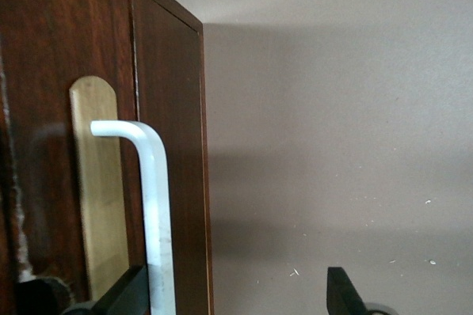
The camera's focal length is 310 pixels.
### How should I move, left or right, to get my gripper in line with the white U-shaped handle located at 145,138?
left

